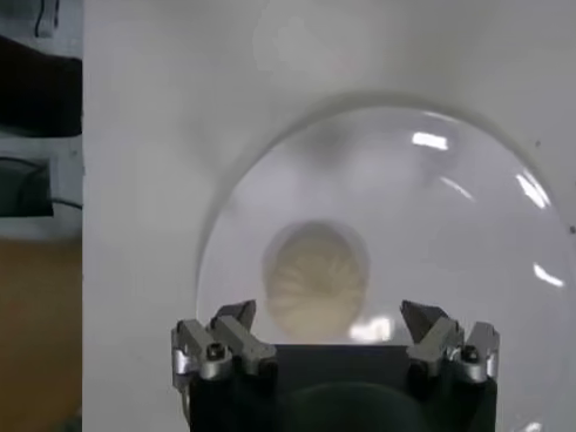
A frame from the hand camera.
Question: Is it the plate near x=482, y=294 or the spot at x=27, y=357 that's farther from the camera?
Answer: The spot at x=27, y=357

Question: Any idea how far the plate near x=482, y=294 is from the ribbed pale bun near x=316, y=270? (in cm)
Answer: About 15.1 cm

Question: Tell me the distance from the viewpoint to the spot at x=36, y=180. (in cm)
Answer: About 87.1 cm

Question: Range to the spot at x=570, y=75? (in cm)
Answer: About 33.8 cm

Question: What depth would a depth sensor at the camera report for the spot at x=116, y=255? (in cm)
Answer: About 33.5 cm

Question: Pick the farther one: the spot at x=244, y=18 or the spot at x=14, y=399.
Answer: The spot at x=14, y=399

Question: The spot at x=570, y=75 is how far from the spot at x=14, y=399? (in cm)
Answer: About 143.4 cm

